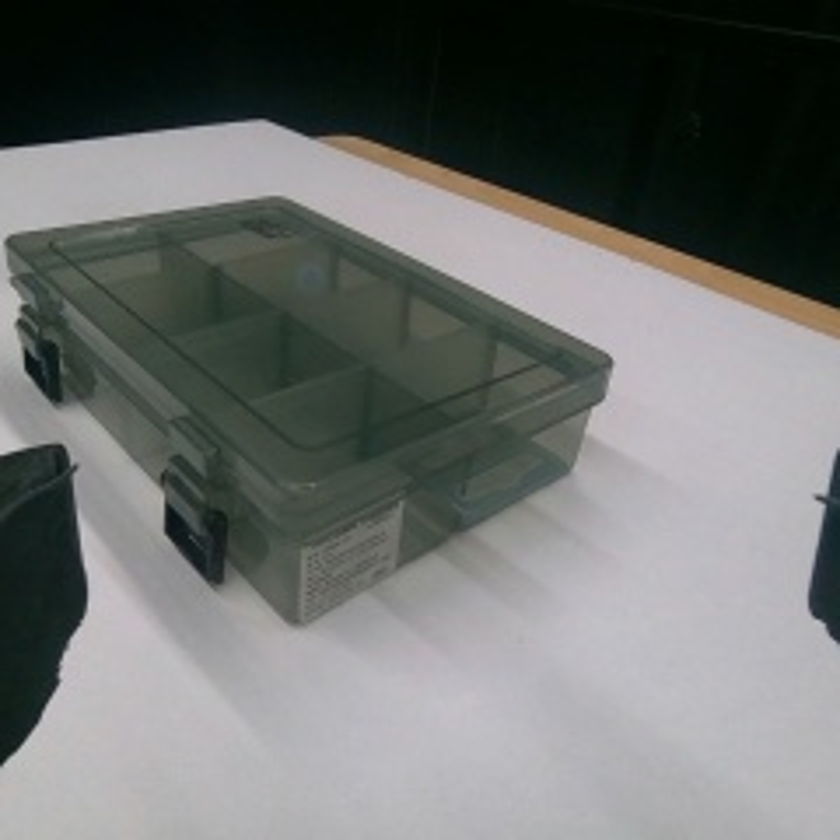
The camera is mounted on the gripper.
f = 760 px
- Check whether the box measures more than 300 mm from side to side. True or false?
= false
